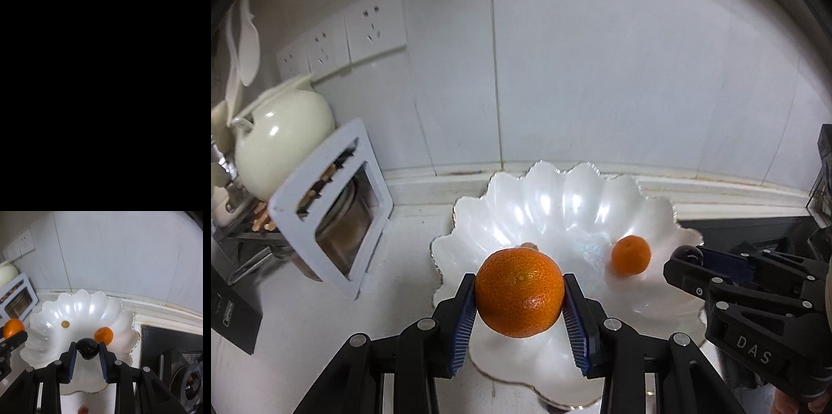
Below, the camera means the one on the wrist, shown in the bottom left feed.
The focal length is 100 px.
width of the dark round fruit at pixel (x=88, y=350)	0.025 meters.
